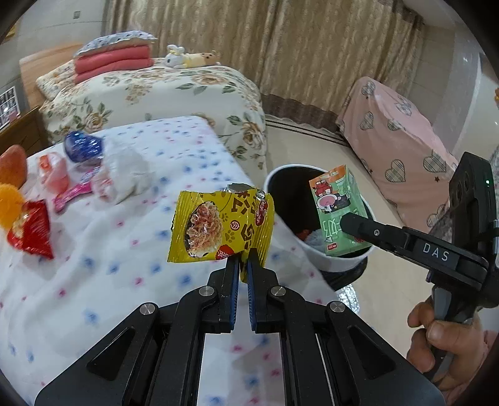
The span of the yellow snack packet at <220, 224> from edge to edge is 38 mm.
